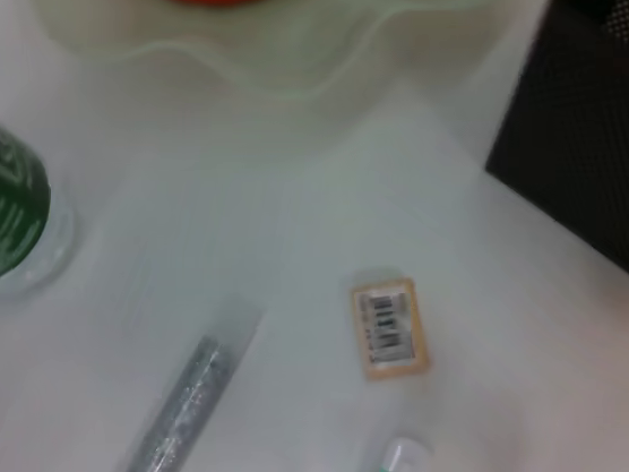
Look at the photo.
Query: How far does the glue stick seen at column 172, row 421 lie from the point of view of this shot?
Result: 230 mm.
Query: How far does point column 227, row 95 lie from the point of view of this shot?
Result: 271 mm.
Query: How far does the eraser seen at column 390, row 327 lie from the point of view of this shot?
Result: 231 mm.
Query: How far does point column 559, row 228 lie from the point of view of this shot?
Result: 247 mm.
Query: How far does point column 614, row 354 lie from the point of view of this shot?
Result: 235 mm.
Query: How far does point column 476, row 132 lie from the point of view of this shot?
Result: 259 mm.
